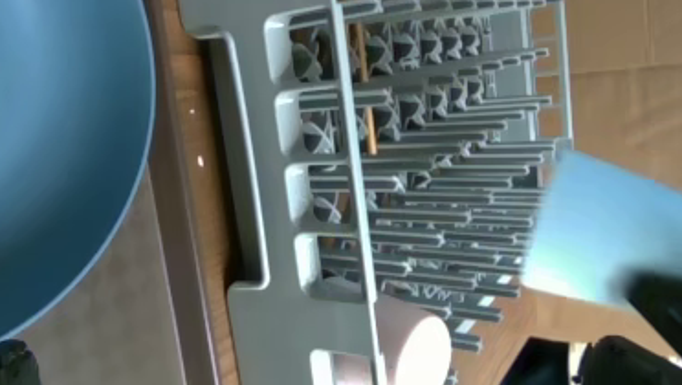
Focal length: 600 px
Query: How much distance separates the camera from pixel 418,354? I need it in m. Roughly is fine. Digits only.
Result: 0.36
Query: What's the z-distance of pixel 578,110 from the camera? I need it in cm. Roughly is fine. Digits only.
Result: 85
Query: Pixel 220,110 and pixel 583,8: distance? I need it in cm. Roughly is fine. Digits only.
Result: 64
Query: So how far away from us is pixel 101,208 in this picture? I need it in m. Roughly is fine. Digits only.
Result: 0.24
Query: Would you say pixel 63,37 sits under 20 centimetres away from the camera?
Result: No.
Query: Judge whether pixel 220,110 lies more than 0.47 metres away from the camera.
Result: No.
